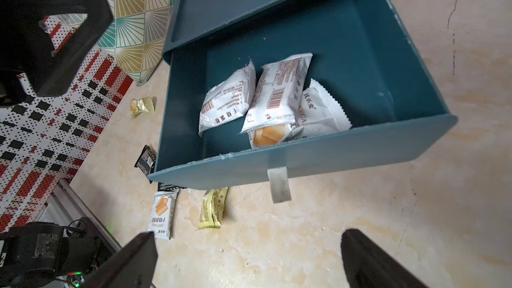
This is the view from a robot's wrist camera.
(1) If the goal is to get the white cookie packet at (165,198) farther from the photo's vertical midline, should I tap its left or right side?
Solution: right
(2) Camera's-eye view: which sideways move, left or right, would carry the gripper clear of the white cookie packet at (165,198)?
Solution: right
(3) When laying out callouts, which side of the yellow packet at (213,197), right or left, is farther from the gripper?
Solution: left
